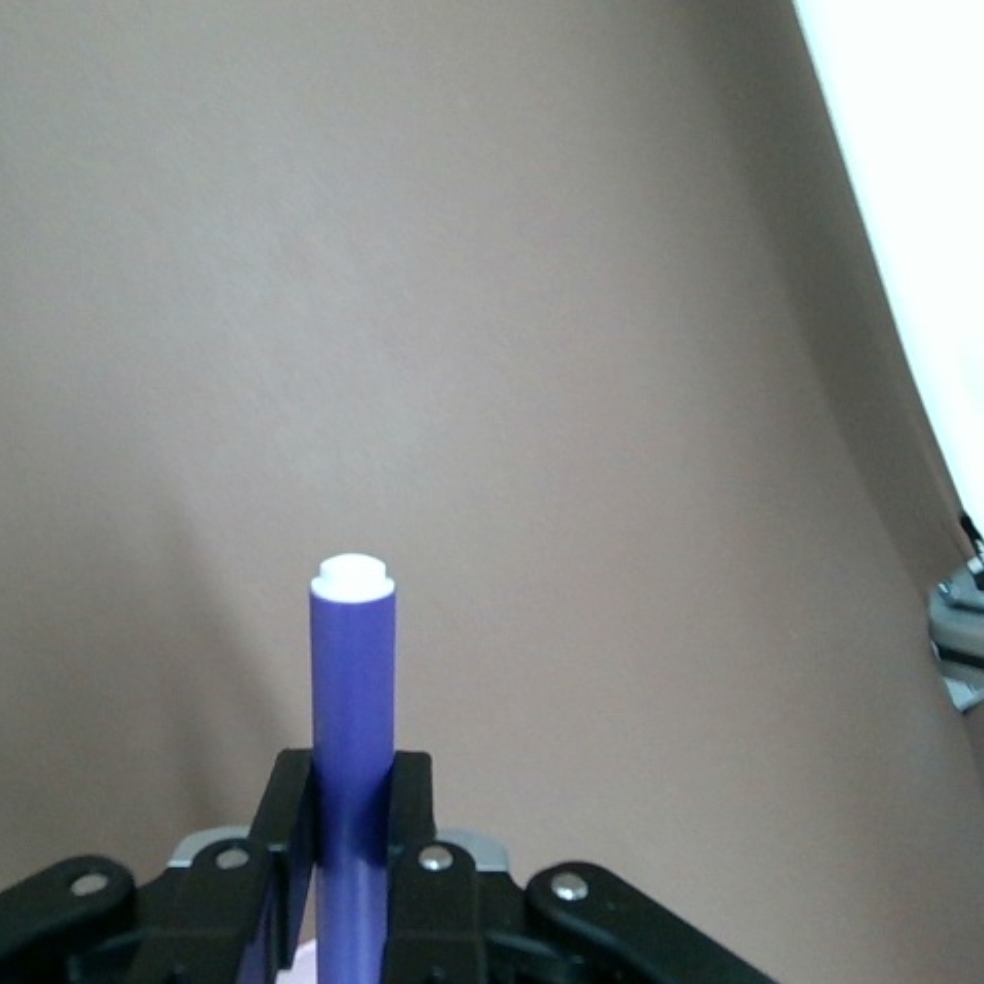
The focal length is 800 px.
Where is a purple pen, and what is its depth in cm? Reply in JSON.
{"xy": [351, 718], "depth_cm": 14.1}
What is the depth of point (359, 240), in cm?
36.1
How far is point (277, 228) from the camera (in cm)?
35.4
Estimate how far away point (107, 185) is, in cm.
33.8
